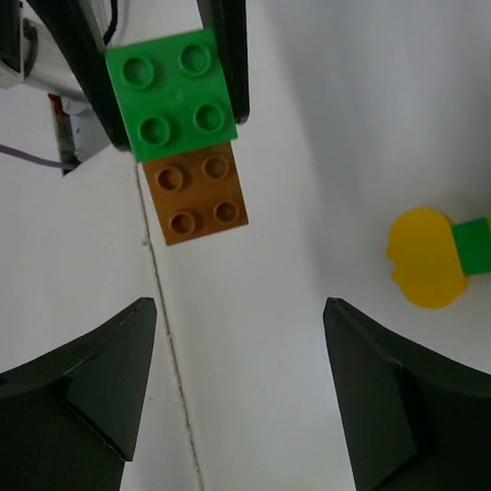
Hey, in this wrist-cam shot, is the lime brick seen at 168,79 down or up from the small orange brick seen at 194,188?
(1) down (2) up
(2)
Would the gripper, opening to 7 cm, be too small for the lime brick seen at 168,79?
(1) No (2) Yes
(1)
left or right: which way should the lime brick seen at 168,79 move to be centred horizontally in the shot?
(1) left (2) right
(2)
